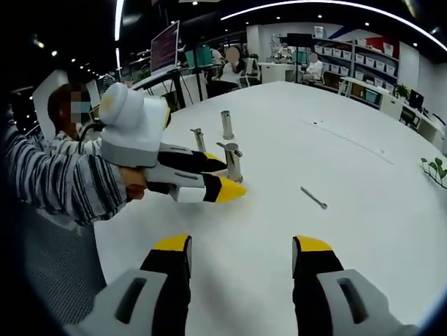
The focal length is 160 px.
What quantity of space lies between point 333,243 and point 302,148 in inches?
8.17

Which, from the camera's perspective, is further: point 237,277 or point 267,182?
point 267,182

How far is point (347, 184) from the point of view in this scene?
201 millimetres

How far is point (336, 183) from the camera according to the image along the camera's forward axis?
209 mm

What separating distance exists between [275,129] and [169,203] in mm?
298

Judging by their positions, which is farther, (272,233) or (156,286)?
(272,233)

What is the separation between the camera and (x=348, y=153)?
10.25 inches

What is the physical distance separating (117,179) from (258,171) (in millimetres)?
212

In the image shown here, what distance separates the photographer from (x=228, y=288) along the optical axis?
0.419 feet

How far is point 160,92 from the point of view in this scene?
5.464ft

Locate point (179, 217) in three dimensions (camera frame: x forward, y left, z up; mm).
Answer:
(209, 64, -71)

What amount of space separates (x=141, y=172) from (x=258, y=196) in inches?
6.27

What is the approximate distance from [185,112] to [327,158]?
1.668 feet

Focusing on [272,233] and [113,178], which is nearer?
[113,178]

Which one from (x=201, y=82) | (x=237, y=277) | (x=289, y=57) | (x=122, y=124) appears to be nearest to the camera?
(x=122, y=124)

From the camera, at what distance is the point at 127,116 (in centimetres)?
10.5

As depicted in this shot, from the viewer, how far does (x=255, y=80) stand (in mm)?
3136

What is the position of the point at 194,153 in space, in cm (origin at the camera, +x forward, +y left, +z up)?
(21.9, 4.2, 2.0)

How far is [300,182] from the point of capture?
226 millimetres

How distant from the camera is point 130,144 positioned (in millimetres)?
117

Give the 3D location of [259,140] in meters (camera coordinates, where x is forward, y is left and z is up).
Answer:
(0.334, -0.080, 0.060)

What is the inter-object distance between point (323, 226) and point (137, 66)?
5597mm

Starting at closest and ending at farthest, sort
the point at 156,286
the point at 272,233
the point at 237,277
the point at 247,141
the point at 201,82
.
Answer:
the point at 156,286, the point at 237,277, the point at 272,233, the point at 247,141, the point at 201,82
